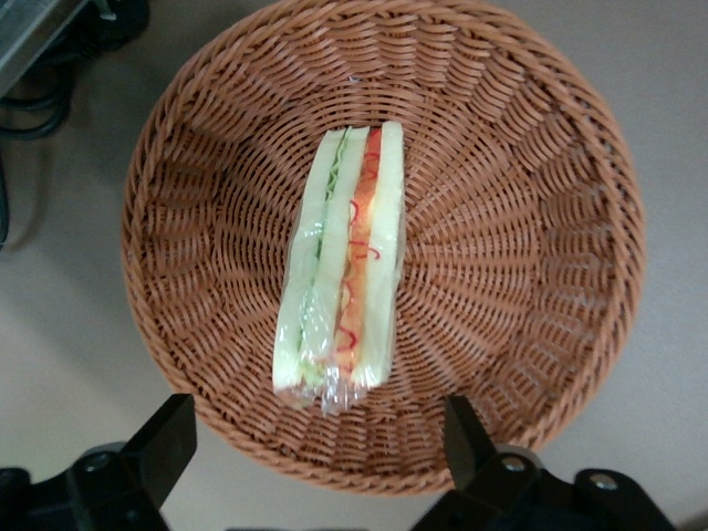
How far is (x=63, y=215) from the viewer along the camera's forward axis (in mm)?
320

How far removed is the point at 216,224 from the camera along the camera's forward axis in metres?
0.291

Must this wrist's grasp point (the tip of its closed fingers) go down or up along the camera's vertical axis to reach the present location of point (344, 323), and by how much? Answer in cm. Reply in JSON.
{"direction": "up", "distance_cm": 3.1}

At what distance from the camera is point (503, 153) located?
253mm

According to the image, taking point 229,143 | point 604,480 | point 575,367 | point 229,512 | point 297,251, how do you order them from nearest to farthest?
point 604,480, point 297,251, point 575,367, point 229,143, point 229,512

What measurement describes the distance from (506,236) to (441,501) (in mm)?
205

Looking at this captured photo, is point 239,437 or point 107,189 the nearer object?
point 239,437

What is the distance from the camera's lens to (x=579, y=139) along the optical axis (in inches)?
8.42

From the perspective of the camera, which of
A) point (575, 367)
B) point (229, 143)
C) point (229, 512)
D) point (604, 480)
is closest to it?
point (604, 480)

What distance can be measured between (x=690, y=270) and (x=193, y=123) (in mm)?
317

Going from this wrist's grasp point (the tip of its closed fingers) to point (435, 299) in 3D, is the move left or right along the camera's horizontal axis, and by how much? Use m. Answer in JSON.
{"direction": "right", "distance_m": 0.062}

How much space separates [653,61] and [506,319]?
172 millimetres

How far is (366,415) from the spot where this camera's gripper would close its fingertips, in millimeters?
152

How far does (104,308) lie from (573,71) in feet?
1.154

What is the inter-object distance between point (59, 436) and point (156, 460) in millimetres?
325

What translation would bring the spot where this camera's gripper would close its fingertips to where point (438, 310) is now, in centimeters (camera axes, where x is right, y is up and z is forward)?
(6.5, 2.7, 11.4)

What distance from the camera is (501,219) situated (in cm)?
26.1

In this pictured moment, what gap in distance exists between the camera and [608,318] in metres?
0.224

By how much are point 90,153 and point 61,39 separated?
0.073 metres

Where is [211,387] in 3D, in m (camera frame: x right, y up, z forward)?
(-0.097, -0.078, 0.287)

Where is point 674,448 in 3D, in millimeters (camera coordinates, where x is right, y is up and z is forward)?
(222, -124, 299)

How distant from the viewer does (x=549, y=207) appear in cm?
25.3

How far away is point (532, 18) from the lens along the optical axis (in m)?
0.250

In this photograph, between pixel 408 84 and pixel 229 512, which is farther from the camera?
pixel 229 512

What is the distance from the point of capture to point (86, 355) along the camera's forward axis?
1.141 feet

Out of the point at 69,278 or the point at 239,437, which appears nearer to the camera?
the point at 239,437

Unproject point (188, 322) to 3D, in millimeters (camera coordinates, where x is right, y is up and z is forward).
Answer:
(-113, -34, 287)
